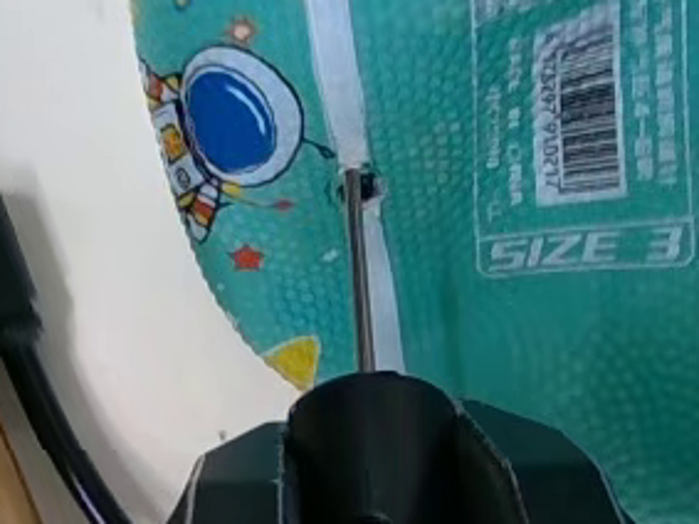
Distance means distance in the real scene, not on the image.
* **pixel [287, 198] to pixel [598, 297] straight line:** 2 inches
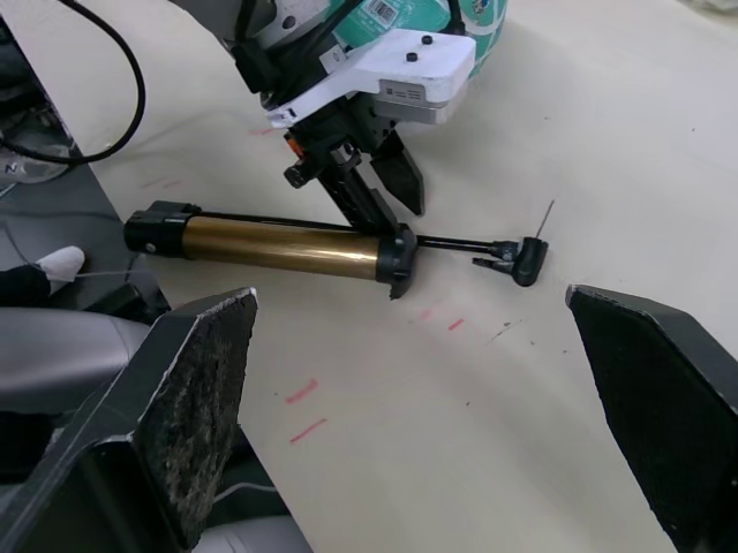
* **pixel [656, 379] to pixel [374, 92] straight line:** 7 inches
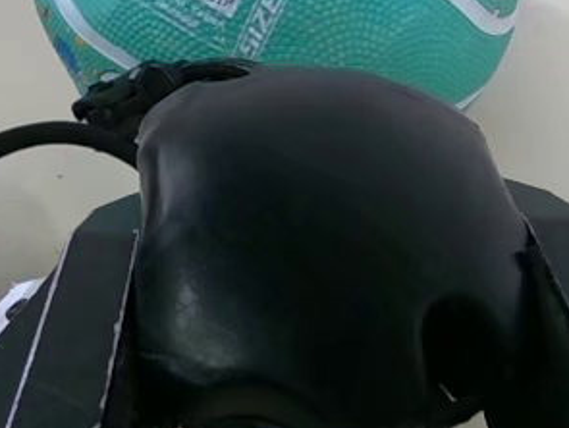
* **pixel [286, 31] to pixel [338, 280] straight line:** 6 inches
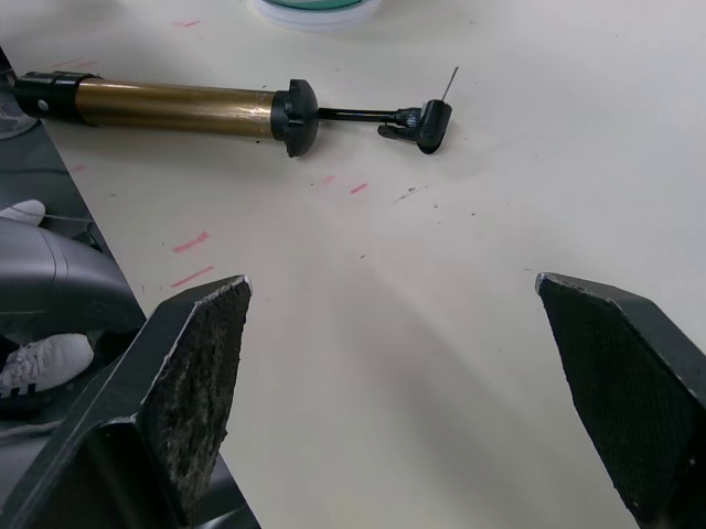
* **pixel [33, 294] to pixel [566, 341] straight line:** 19 inches
